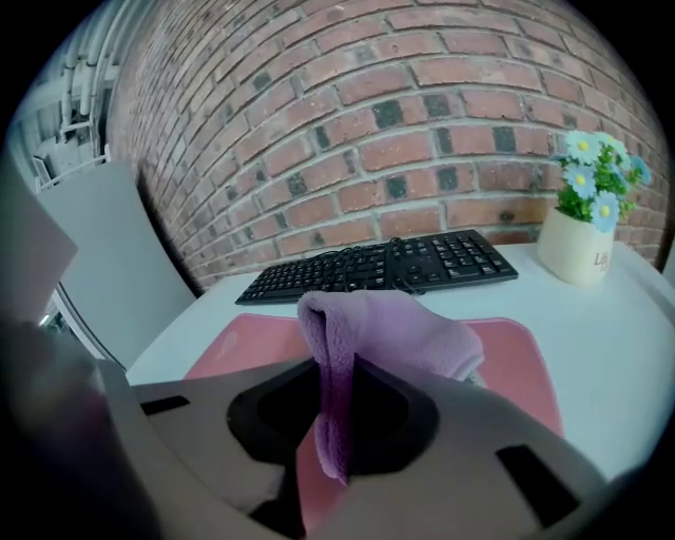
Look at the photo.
1. What depth would a depth sensor at the camera report for the surface at [406, 219]?
a: 5.1 inches b: 2.5 inches c: 1.3 inches d: 10.2 inches
d
2. Guess how far the surface at [382, 146] is from the lens.
a: 8.0 inches b: 4.4 inches c: 2.4 inches d: 1.3 inches
a
3. what depth is the surface at [456, 223] at
a: 9.1 inches b: 12.8 inches
a
4. is the surface at [268, 247] nearer to camera compared to the surface at [385, 251]
a: No b: Yes
a
